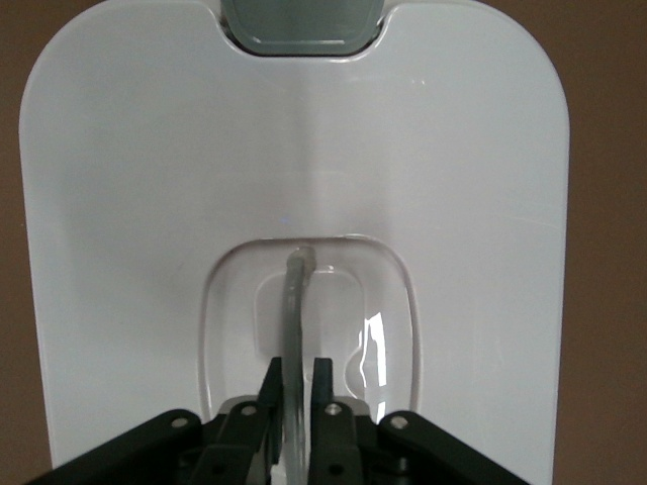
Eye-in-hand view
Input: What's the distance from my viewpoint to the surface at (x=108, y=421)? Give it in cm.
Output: 17 cm.
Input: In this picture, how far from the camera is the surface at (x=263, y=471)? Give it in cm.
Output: 10 cm.
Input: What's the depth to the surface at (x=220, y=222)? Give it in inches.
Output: 6 in.
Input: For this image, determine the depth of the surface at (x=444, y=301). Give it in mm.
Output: 173 mm.
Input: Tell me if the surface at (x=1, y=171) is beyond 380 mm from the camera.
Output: No.
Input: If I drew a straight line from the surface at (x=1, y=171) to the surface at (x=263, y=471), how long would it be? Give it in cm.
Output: 16 cm.
